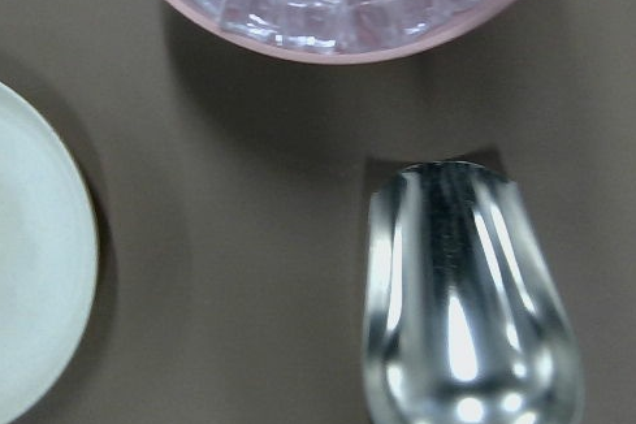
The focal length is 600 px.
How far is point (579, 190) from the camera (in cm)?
31.2
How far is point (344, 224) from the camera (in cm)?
31.9
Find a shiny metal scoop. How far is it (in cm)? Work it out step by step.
Location: (475, 377)
Endpoints: (366, 311), (563, 311)
Apparent size = 563 - 366 = 197 px
True size ≈ 9.6 cm
Distance = focal length × true size / apparent size = 600 × 9.6 / 197 = 29.2 cm
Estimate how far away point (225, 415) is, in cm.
32.4
